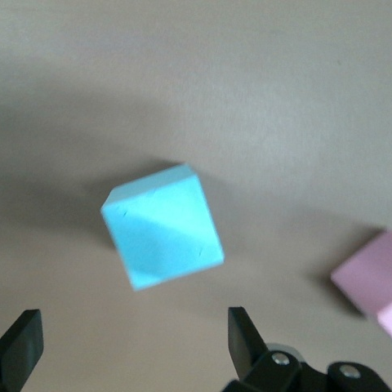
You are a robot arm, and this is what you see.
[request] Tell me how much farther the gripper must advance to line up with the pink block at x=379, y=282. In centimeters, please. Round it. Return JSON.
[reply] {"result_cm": 6}
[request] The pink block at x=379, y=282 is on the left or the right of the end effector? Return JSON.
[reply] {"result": "right"}
